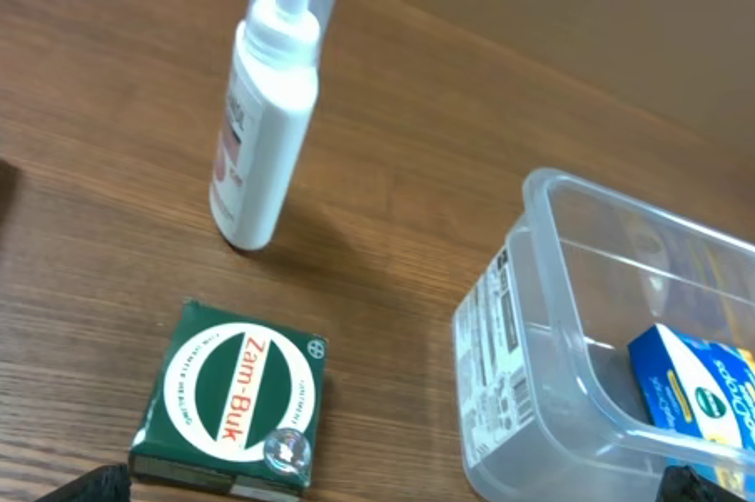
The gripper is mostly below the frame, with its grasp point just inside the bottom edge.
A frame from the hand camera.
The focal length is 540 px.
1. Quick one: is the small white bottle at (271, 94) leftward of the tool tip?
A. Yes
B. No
A. Yes
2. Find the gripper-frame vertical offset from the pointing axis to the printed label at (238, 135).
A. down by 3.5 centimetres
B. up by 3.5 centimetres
B. up by 3.5 centimetres
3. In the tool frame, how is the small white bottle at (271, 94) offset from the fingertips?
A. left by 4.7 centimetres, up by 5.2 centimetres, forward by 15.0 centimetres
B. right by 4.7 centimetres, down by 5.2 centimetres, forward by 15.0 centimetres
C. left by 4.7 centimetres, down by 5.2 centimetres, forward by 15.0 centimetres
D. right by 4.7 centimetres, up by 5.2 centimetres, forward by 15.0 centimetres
A. left by 4.7 centimetres, up by 5.2 centimetres, forward by 15.0 centimetres
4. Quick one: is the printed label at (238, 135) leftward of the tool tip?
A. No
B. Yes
B. Yes
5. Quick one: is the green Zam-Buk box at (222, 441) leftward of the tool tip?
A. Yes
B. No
A. Yes
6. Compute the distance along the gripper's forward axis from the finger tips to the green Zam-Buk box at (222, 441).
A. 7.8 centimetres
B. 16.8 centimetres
A. 7.8 centimetres
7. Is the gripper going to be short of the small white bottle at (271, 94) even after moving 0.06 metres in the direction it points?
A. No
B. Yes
B. Yes
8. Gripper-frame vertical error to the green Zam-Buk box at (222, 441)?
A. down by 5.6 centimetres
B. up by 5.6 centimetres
A. down by 5.6 centimetres
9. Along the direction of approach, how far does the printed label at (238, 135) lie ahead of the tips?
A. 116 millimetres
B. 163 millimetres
B. 163 millimetres
